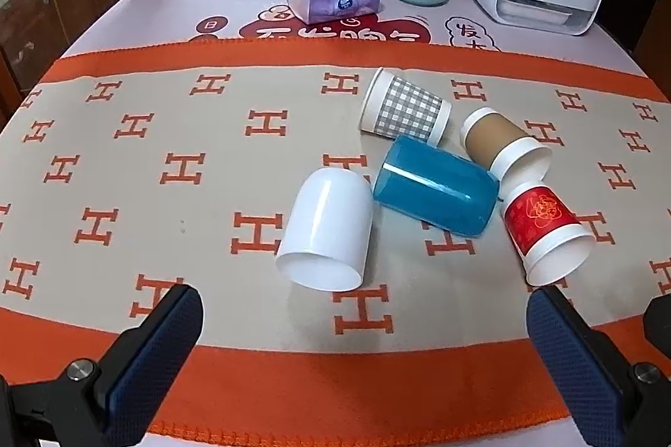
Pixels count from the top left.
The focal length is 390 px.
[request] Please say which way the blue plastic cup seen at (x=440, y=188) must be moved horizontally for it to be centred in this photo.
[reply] Left.
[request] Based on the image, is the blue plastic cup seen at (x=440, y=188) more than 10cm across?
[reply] No.
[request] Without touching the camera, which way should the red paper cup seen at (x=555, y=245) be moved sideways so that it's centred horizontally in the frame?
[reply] Left.
